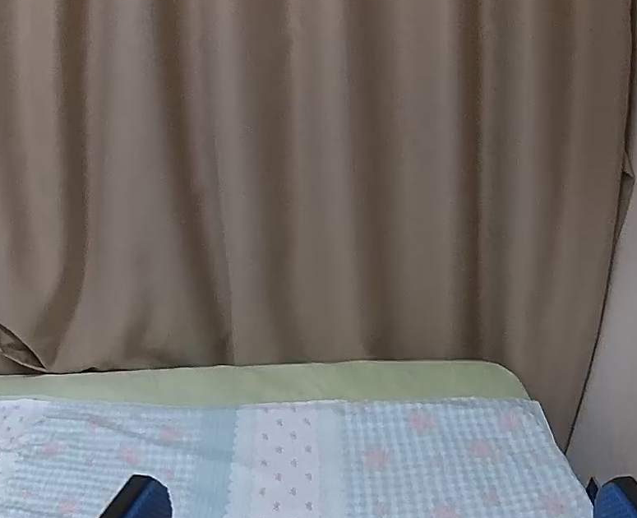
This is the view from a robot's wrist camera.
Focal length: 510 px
(1) Depth reading at the bed at column 377, row 474?
(1) 102.5 cm (2) 51.0 cm (3) 72.3 cm
Solution: (3)
(2) Depth reading at the point at column 24, row 421?
(1) 141.5 cm (2) 86.7 cm (3) 376.8 cm (4) 230.9 cm
Solution: (2)
(3) Depth reading at the point at column 210, row 88?
(1) 38.8 cm (2) 85.0 cm
Solution: (2)
(4) Depth reading at the point at column 205, row 125?
(1) 88.2 cm (2) 171.1 cm
Solution: (1)
(5) Depth reading at the point at column 325, row 171?
(1) 90.2 cm (2) 323.7 cm (3) 138.1 cm (4) 211.4 cm
Solution: (1)
(6) Depth reading at the point at column 428, row 347?
(1) 48.8 cm (2) 219.1 cm (3) 464.2 cm (4) 103.4 cm
Solution: (4)
(7) Tell me the distance from the camera to the point at column 539, row 430.
(1) 42.9 cm (2) 23.9 cm (3) 76.9 cm
Solution: (3)
(8) Camera distance of the point at column 159, row 8?
(1) 143.9 cm (2) 42.1 cm (3) 77.8 cm (4) 22.8 cm
Solution: (3)
